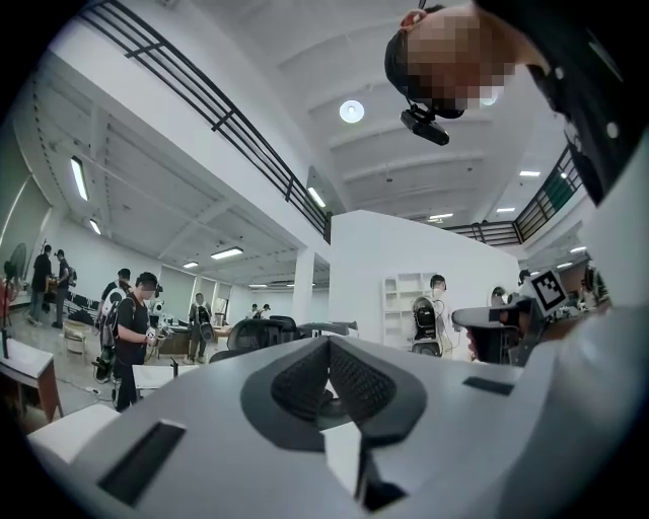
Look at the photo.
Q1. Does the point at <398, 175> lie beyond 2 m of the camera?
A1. yep

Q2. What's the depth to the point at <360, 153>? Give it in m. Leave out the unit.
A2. 4.45

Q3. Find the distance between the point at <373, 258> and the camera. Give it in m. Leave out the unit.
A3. 2.94

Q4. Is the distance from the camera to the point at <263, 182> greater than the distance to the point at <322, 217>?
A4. nope

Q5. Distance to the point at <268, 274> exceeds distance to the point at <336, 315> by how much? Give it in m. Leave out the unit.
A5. 1.99

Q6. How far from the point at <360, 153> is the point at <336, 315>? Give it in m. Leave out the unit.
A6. 5.06

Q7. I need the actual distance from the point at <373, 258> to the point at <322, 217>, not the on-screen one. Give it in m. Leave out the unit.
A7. 1.73

